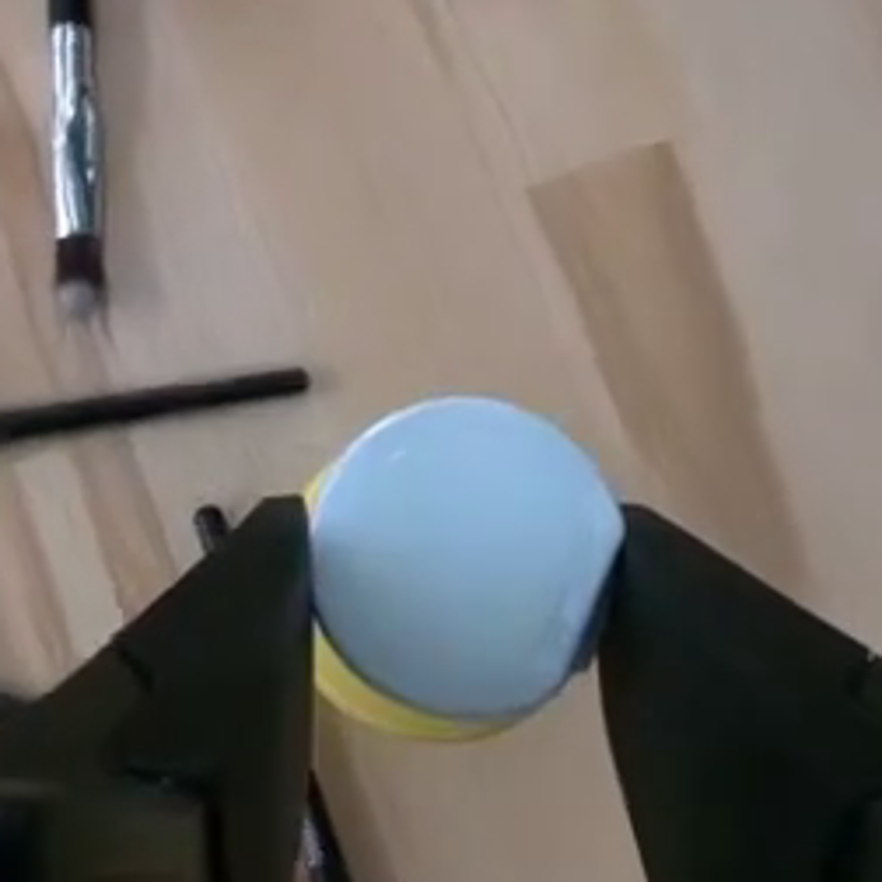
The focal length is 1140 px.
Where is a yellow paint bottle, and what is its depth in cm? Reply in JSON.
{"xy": [449, 582], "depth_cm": 9.6}
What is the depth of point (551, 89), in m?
0.225
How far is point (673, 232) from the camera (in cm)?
21.9
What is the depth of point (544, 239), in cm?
21.6
